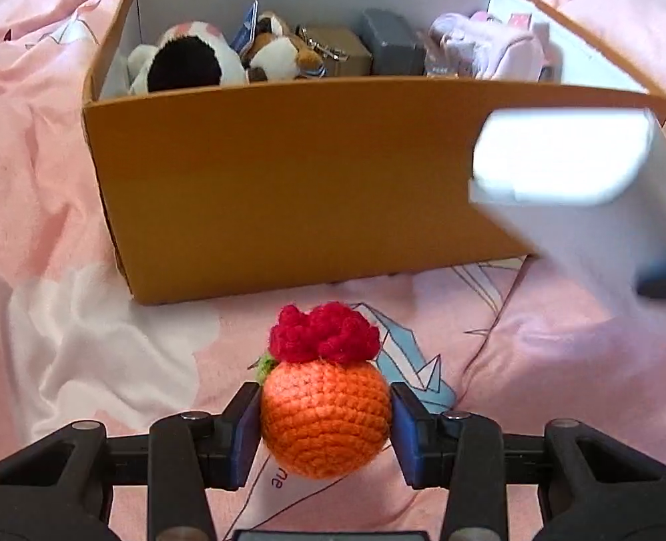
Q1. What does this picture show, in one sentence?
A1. A robot gripper is holding a small crocheted item in front of an open box of plush toys and other small things.

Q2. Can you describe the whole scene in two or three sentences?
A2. A black two-jawed gripper holds a round crocheted piece with a bumpy top above a patterned pink fabric. Behind it sits an open cardboard box containing soft toys and other small items. A blurry white object is on the right side.

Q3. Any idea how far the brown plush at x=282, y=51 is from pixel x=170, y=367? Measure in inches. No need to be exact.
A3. 8 inches

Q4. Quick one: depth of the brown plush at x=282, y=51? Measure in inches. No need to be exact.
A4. 11 inches

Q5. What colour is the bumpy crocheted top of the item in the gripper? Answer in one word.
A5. Red

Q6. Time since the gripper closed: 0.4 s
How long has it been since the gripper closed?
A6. 0.4 seconds

